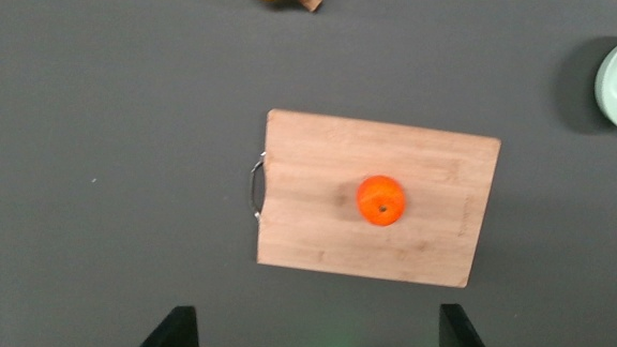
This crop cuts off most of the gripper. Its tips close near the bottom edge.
Tell me the horizontal and vertical moves to align the end effector with the wooden cutting board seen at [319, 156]. [cm]
Answer: left: 2.8, up: 5.0
offset fingertips→the orange, gripper frame, all three axes
[cm]
Answer: right: 5.4, up: 0.5, forward: 38.9
How much approach distance remains between the fingertips and the wooden cutting board in cm? Leave out the unit.
Answer: 43.7
